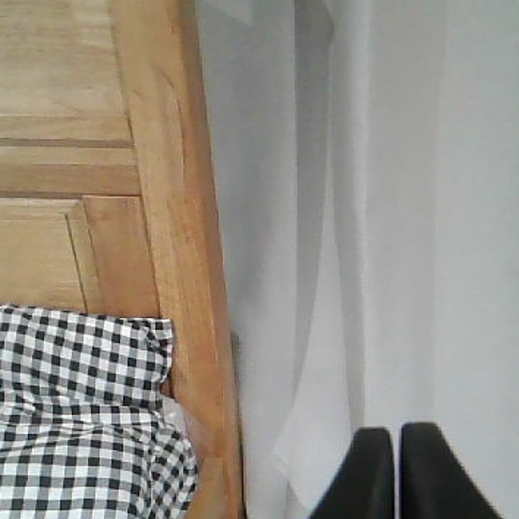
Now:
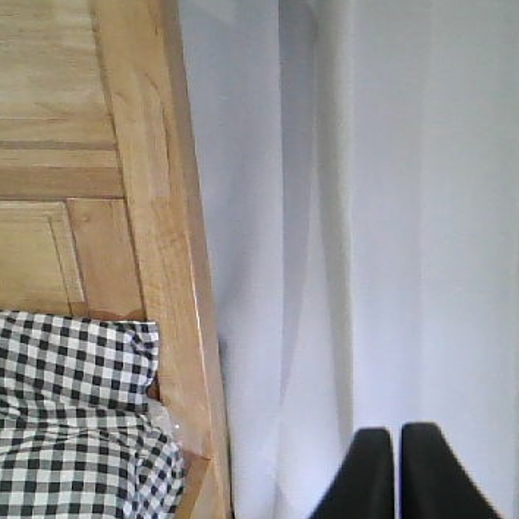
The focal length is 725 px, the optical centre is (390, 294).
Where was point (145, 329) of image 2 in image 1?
[160, 326]
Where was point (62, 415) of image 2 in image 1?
[76, 411]
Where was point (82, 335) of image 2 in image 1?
[97, 331]
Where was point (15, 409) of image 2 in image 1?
[30, 405]
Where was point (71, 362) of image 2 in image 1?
[85, 359]
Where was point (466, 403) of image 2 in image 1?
[479, 404]
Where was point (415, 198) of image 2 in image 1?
[429, 198]
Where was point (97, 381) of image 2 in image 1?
[111, 378]
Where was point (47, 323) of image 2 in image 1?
[63, 319]
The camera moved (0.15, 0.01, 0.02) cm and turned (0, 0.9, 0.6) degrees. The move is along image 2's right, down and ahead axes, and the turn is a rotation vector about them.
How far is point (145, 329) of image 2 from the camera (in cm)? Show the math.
Match in image 1: (160, 326)
Lens distortion: small
With the camera's turn undone = (160, 326) rotated by (0, -0.9, -0.6) degrees = (148, 329)
Shift in x = 148 - 145 = 3 px, too small to triangulate
Depth ≈ 82.5 cm
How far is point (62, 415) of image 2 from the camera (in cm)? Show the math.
Match in image 1: (76, 411)
Lens distortion: small
With the camera's turn undone = (76, 411) rotated by (0, -0.9, -0.6) degrees = (64, 415)
Shift in x = 64 - 62 = 2 px, too small to triangulate
Depth ≈ 76.9 cm
